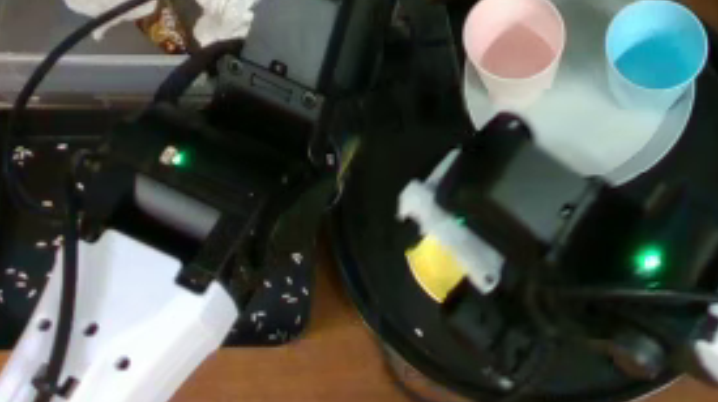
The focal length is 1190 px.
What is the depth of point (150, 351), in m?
0.442
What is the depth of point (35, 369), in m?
0.436
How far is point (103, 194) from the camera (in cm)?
46.7
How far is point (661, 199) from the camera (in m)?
0.560
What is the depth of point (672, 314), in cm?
52.0
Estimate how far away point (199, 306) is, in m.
0.452
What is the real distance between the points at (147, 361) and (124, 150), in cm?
8.6
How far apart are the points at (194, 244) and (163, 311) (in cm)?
2.8
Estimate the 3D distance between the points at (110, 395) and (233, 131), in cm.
11.4
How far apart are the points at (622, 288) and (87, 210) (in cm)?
23.0
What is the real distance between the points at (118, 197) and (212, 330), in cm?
6.4
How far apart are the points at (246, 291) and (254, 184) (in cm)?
5.0
